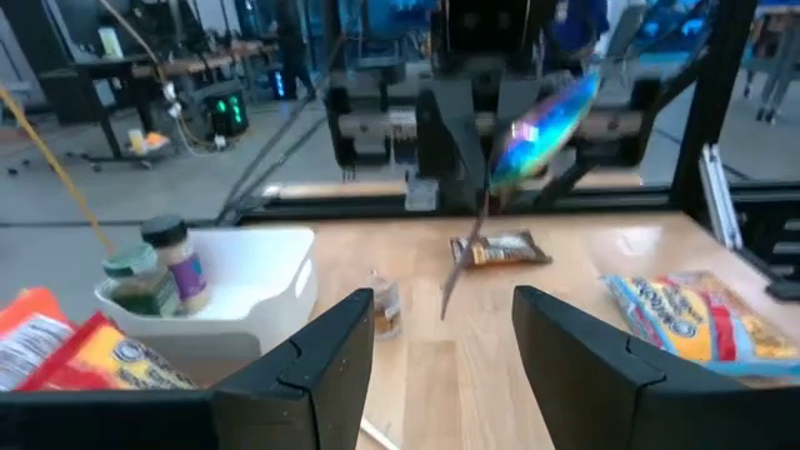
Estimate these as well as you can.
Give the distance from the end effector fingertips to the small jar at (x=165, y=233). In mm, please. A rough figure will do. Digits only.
413
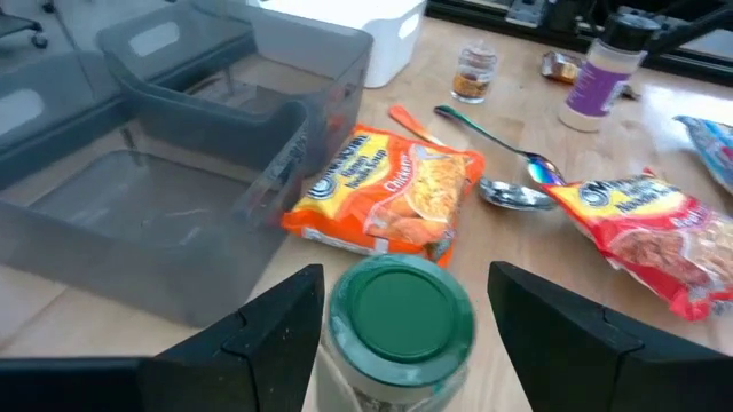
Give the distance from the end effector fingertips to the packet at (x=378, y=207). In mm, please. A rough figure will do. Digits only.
126
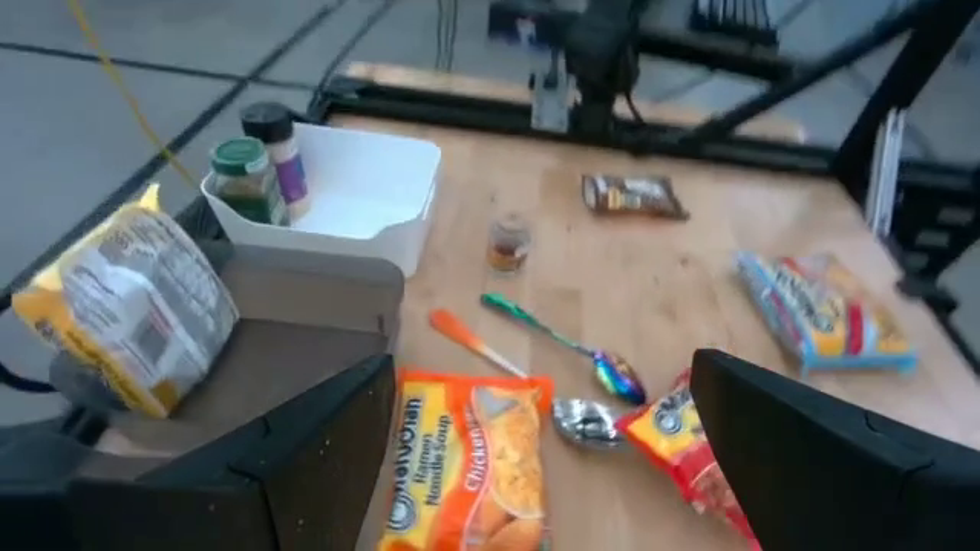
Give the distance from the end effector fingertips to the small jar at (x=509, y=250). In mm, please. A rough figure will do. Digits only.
367
